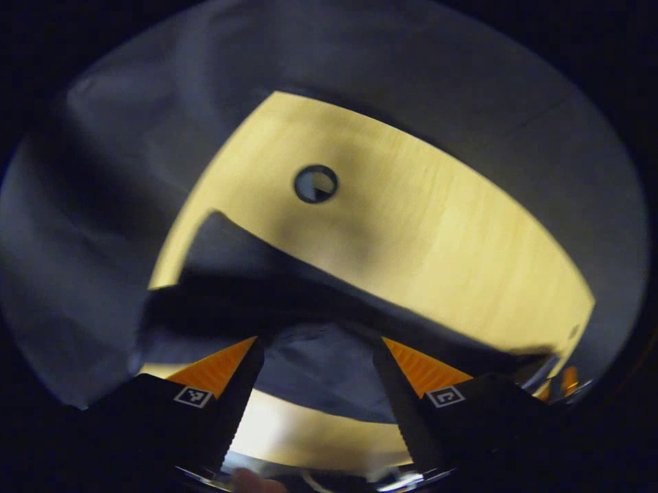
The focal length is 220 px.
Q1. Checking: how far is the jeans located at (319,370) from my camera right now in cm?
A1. 24.6 centimetres.

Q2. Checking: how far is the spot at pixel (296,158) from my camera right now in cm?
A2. 29.0 centimetres.

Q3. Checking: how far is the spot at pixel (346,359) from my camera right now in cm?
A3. 25.1 centimetres.

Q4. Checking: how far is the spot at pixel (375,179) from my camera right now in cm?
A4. 29.5 centimetres.

